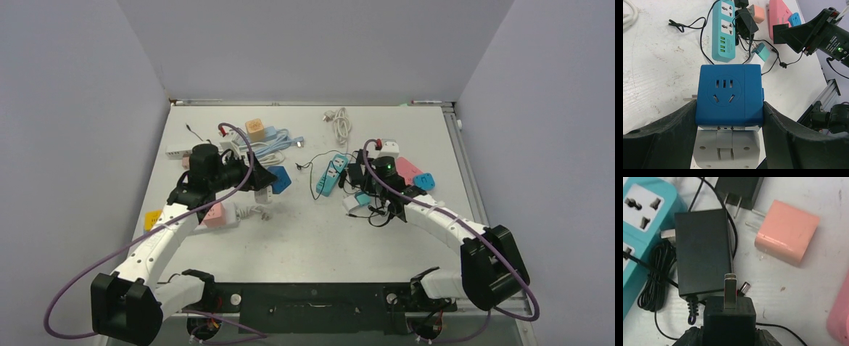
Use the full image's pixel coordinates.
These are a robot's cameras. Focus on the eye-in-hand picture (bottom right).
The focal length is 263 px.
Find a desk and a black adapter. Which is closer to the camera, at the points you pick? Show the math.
Desk: at (841, 193), depth ≈ 23.9 cm
Black adapter: at (704, 250), depth ≈ 21.1 cm
Compare the depths: 21.1 < 23.9
Closer: black adapter
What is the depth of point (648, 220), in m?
0.23
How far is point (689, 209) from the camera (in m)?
0.24
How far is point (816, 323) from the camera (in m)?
0.23
